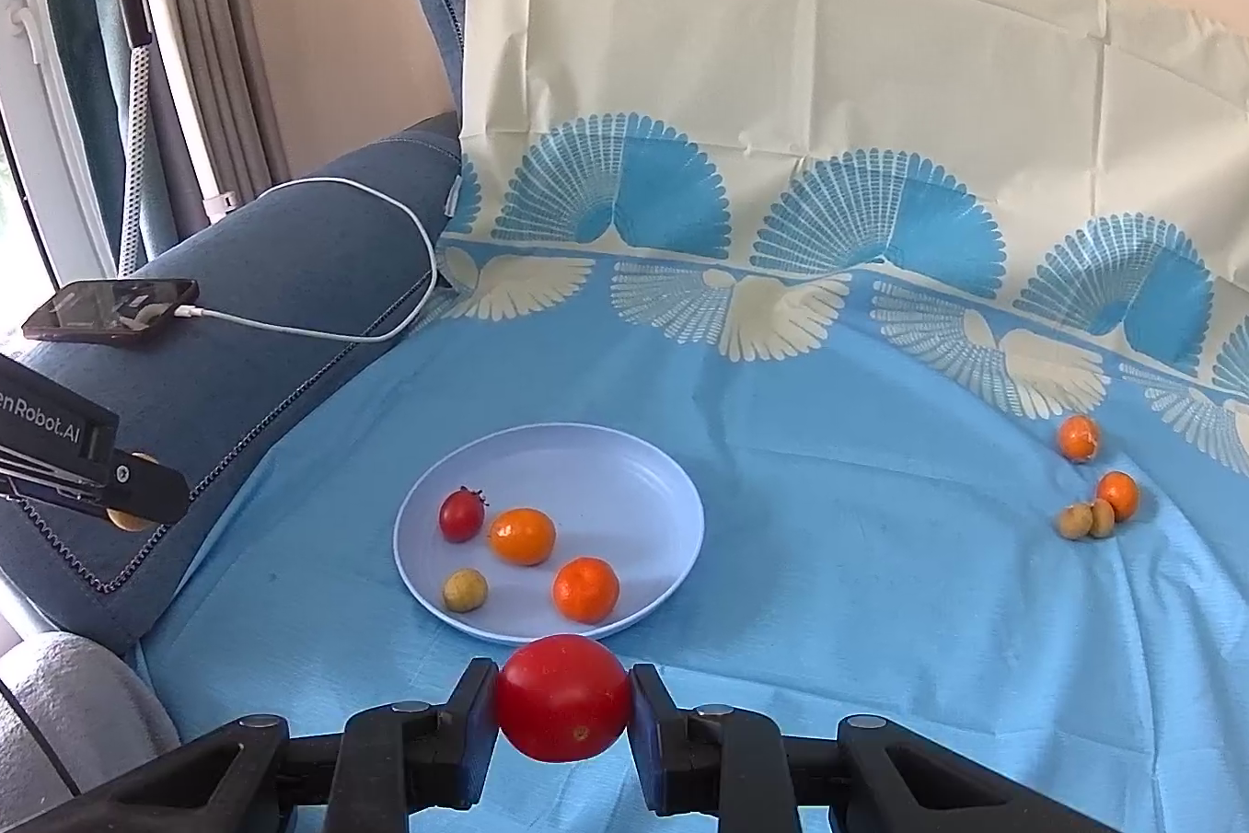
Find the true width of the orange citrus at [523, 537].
4.1 cm
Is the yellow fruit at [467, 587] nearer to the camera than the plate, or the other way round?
the yellow fruit
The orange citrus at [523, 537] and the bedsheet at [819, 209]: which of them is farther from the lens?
the bedsheet
